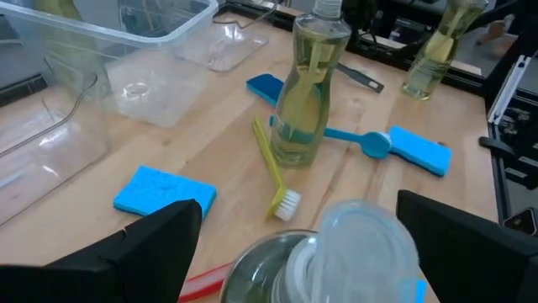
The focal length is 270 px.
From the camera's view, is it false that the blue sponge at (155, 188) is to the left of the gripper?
no
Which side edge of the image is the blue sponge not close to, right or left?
right
